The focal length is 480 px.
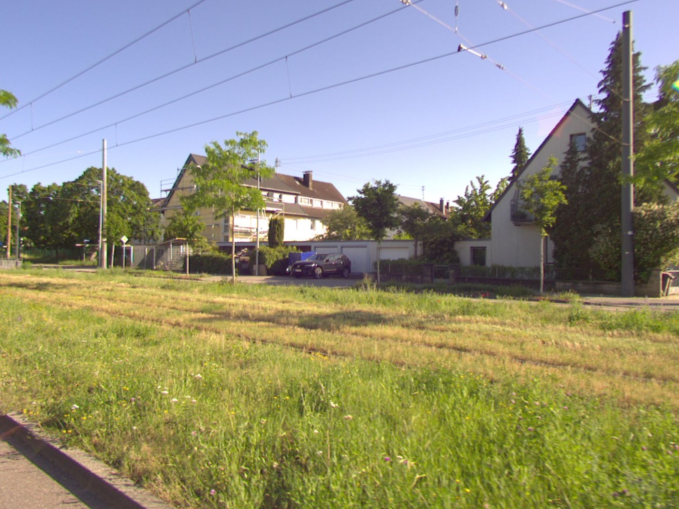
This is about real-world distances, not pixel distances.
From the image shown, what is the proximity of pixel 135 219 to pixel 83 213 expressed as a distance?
24.1 ft

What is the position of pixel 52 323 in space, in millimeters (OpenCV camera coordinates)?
(-5398, 1264, 8816)

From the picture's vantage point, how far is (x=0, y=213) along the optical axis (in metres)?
72.8

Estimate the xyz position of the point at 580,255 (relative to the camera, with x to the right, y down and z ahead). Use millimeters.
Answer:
(10117, 18, 20978)

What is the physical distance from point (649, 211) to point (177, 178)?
42.6 m

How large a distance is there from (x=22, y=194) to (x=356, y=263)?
6680cm

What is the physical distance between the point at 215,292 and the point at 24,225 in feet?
249

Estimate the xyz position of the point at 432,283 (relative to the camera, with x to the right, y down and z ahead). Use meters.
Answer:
(4.75, 1.45, 25.22)

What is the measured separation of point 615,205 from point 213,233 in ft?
120

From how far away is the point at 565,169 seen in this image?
25867 millimetres

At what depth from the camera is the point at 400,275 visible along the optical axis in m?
26.6

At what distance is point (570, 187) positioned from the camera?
73.5 feet

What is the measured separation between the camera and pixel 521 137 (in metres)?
49.0

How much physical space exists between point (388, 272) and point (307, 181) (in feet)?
124

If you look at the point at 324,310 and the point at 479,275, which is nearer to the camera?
the point at 324,310

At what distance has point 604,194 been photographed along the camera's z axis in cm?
2068

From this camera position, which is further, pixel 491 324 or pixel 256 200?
pixel 256 200

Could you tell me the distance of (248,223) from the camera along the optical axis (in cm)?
4833

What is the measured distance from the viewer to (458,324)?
417 inches

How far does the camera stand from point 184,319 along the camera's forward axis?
33.2 ft

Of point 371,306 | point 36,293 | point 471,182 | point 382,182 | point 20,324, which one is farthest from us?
point 471,182

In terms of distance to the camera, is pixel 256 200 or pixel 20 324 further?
pixel 256 200

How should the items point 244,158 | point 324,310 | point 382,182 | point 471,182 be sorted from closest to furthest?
point 324,310 → point 244,158 → point 382,182 → point 471,182
